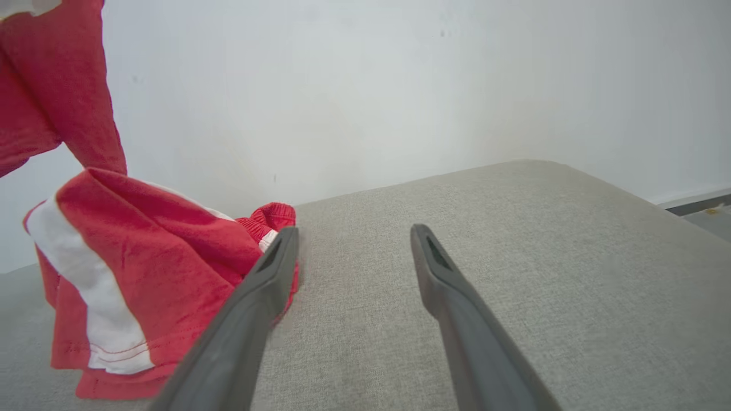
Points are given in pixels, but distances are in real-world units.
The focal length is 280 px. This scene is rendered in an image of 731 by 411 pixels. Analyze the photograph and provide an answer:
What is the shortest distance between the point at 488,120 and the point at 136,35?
0.672m

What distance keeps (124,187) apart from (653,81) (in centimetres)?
88.4

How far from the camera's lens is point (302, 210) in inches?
16.26

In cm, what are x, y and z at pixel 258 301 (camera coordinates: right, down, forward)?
(-3.0, 2.1, 7.8)

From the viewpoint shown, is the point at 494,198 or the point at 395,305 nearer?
the point at 395,305

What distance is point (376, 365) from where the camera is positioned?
0.618 feet

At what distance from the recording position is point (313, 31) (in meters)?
0.489

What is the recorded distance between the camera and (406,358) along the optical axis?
18.8 cm

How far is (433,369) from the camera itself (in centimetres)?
18.0

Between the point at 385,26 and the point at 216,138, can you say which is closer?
the point at 385,26

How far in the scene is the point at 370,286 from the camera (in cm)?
24.9

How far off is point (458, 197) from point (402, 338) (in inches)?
8.76

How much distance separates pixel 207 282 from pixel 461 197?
29.6 cm

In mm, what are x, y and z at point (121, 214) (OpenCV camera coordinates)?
(-143, -7, 161)

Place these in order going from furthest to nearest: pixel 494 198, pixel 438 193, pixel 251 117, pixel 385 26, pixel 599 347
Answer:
1. pixel 251 117
2. pixel 385 26
3. pixel 438 193
4. pixel 494 198
5. pixel 599 347

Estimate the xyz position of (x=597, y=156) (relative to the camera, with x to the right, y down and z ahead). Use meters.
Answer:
(0.524, -0.158, 0.627)

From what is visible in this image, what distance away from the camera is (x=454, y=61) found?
52.6 centimetres

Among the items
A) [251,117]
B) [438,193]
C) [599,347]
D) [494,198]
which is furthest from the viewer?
[251,117]

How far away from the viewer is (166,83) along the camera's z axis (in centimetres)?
50.8

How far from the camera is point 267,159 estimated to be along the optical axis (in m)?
0.586

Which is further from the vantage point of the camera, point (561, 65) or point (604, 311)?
point (561, 65)

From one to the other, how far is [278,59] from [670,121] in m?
0.850

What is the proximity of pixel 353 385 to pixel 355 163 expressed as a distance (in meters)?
0.485
